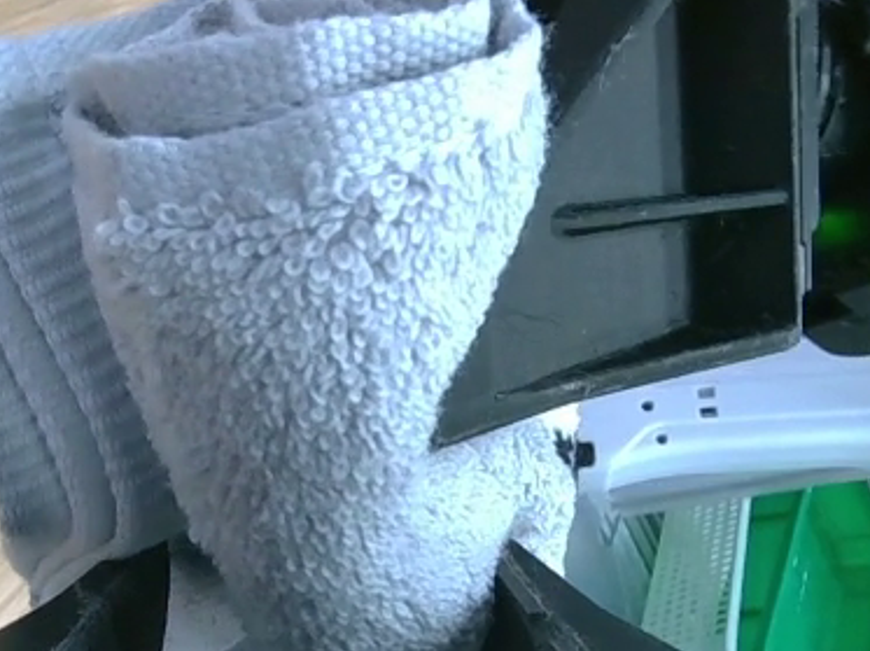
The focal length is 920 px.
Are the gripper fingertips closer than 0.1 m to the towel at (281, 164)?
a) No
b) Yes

b) Yes

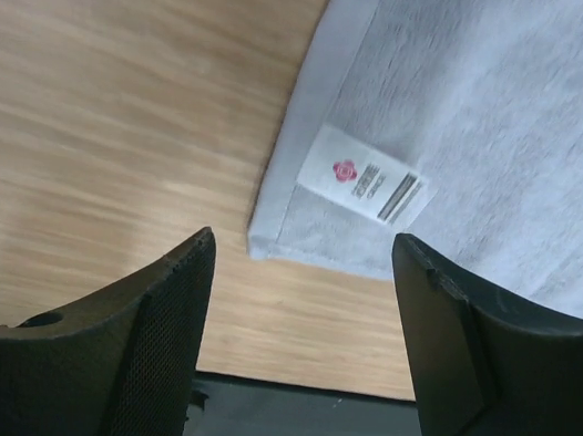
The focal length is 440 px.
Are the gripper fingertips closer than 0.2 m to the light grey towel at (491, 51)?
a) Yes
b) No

a) Yes

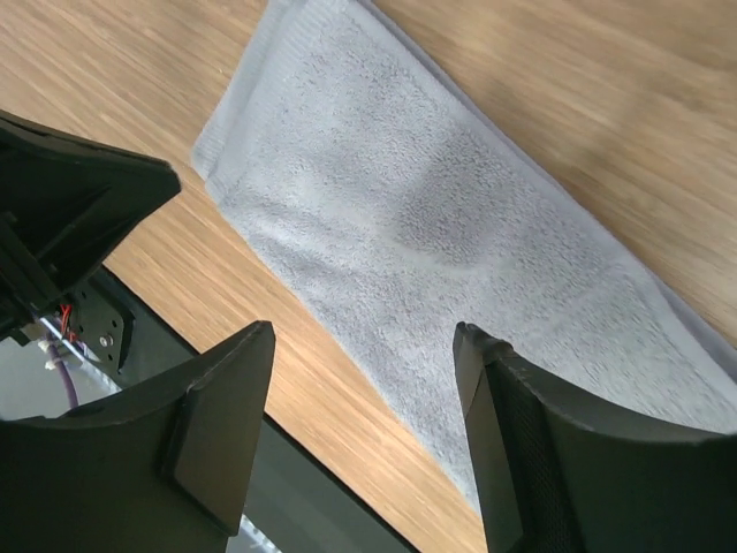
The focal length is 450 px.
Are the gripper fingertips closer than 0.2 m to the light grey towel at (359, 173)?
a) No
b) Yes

b) Yes

